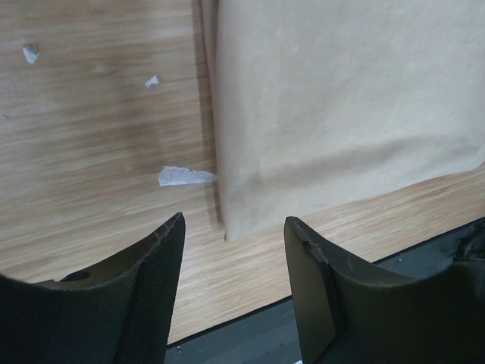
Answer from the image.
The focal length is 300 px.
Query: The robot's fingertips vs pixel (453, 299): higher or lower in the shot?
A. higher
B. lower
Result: A
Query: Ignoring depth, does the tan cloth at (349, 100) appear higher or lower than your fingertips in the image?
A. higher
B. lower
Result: A
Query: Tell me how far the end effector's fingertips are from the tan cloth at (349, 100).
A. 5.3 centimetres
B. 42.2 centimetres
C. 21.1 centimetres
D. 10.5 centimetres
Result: D
